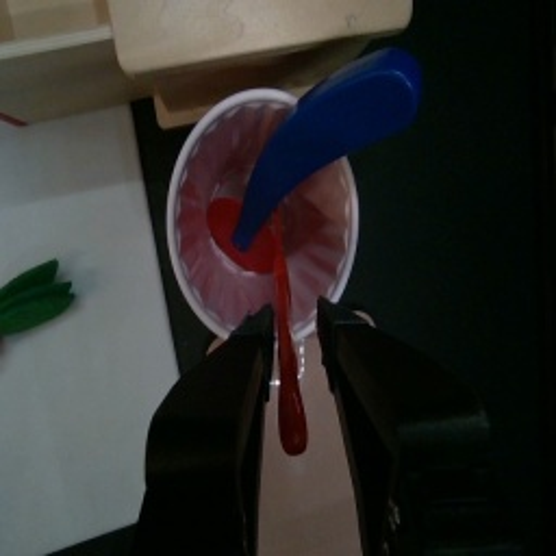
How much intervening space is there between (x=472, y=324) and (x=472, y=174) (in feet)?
0.334

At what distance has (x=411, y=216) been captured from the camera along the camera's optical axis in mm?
294

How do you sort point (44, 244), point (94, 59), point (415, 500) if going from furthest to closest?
point (44, 244) → point (94, 59) → point (415, 500)

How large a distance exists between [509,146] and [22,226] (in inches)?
15.79

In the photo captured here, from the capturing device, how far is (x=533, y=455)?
334mm

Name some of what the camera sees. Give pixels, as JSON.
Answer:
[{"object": "red cup", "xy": [266, 229]}]

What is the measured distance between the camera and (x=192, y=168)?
0.171 metres

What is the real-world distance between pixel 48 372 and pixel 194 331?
0.107 metres

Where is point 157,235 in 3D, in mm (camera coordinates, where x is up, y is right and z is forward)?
(25, -90, 258)

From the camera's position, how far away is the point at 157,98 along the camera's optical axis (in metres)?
0.240

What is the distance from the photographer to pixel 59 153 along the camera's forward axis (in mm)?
239

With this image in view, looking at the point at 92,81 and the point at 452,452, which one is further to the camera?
the point at 92,81

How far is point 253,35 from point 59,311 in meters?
0.185

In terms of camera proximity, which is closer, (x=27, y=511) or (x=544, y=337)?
(x=27, y=511)

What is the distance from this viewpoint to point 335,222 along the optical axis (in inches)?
7.32

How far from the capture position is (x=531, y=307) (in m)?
0.322

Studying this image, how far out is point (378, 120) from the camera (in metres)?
0.133

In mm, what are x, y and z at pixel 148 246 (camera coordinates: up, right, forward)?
(18, -96, 255)
